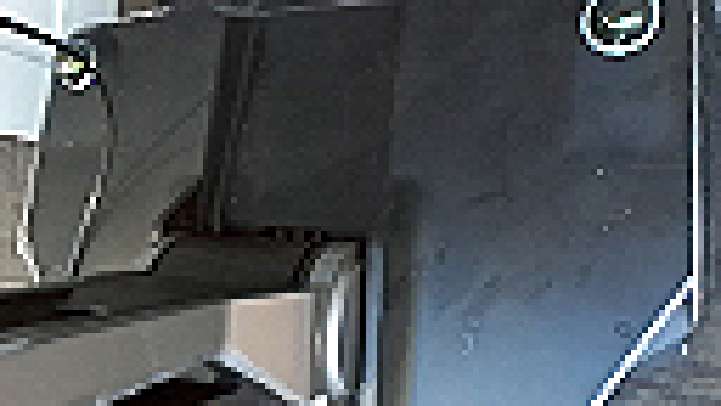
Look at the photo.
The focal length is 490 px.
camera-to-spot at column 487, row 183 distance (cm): 39.4
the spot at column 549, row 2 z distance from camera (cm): 40.0
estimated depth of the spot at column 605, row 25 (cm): 37.1
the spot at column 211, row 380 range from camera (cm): 28.2
